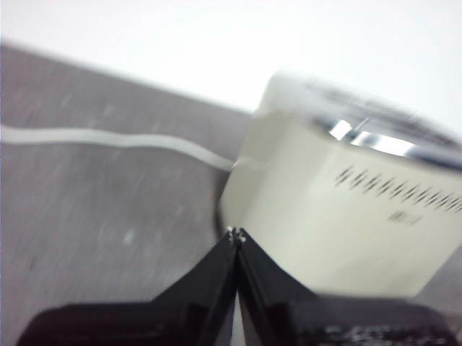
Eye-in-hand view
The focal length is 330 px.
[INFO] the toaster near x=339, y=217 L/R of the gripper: right
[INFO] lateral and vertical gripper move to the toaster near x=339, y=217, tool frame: right by 8.6 centimeters / down by 5.9 centimeters
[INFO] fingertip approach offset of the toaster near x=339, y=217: 12.9 centimeters
